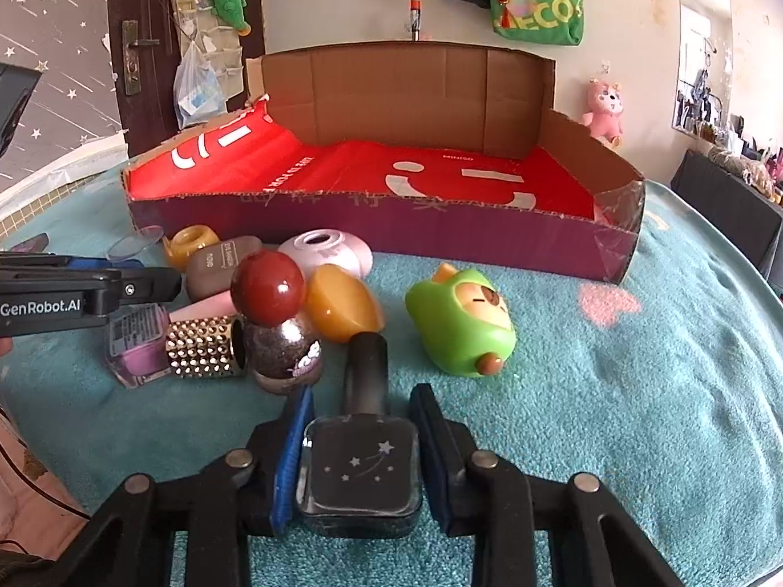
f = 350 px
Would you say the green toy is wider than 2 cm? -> Yes.
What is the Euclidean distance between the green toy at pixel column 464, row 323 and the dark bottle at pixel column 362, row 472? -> 6.3 cm.
